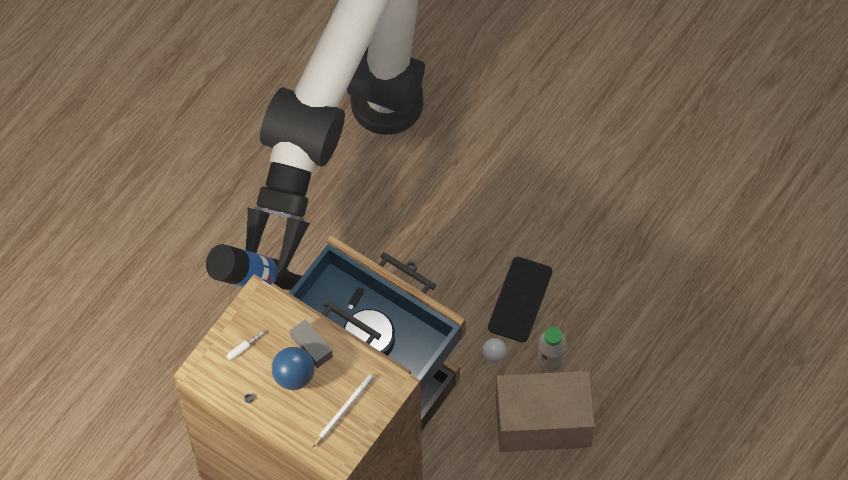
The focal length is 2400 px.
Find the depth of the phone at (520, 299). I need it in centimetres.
Approximately 427 cm.
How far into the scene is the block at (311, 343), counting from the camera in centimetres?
Approximately 372 cm.
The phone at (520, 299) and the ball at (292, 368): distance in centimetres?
Approximately 71 cm.
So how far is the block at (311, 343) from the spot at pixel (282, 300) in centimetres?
Approximately 10 cm.
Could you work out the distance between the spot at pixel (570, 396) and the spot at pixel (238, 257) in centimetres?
Approximately 62 cm.
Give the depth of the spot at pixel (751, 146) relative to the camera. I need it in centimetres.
Approximately 441 cm.
